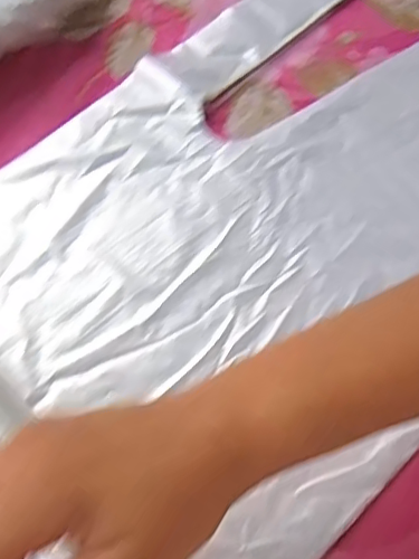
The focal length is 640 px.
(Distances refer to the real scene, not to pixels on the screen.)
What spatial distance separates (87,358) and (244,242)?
0.393 feet

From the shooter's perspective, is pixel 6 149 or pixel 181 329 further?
pixel 6 149

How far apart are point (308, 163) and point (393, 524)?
0.226m

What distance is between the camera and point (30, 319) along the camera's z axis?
0.381m

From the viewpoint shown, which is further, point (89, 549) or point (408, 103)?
point (408, 103)

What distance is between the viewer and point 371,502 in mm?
336

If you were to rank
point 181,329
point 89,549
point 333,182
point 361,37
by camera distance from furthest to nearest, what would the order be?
point 361,37, point 333,182, point 181,329, point 89,549

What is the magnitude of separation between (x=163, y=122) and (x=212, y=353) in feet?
0.552

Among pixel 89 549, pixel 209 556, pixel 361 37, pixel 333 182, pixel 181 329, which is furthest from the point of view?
pixel 361 37

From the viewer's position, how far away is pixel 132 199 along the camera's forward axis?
416mm

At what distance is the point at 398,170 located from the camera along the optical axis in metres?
0.422

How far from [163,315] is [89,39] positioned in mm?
229

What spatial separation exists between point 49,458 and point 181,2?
386 mm

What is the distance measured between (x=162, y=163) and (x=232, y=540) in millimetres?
238

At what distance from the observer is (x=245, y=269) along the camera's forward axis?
393 mm

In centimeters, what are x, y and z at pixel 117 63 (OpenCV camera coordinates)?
(-6.6, -15.7, 46.3)

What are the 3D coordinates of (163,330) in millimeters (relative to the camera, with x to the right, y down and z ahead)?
(-27, 30, 378)

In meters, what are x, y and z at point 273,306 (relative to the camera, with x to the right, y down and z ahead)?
(0.038, 0.017, 0.384)

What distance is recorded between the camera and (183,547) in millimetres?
220

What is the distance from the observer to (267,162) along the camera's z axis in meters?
0.426

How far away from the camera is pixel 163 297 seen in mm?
387

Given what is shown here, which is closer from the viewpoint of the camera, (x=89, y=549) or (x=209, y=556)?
(x=89, y=549)

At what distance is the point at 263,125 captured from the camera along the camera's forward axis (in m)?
0.444
